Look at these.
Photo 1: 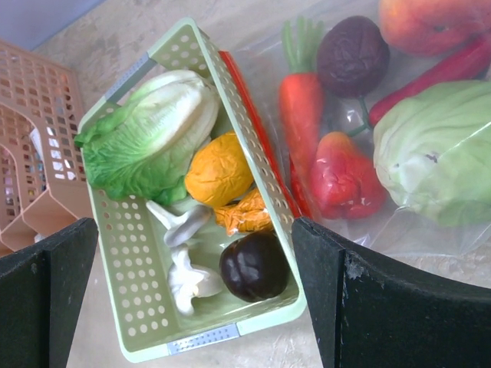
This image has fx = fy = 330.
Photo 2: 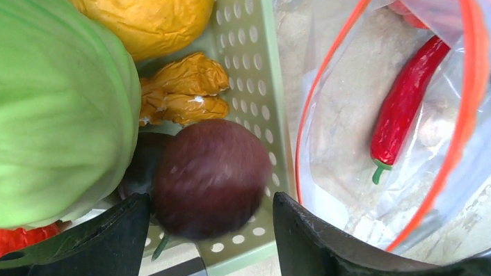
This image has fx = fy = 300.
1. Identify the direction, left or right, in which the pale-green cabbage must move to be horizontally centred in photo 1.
left
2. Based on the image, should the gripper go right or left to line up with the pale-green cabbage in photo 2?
left
